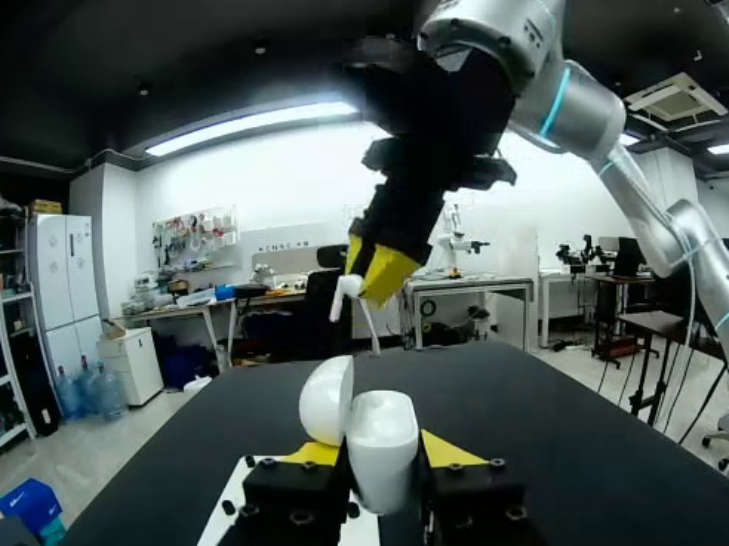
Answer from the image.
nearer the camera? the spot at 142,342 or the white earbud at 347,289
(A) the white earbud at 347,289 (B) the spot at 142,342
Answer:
(A)
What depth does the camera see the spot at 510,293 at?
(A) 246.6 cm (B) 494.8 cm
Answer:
(A)
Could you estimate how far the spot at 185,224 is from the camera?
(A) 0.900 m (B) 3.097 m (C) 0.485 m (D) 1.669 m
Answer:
(B)
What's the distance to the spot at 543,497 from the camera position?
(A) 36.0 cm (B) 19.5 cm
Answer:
(B)
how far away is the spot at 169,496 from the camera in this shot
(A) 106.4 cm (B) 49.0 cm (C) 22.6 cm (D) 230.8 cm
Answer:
(C)
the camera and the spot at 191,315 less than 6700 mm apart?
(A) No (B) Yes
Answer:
(B)
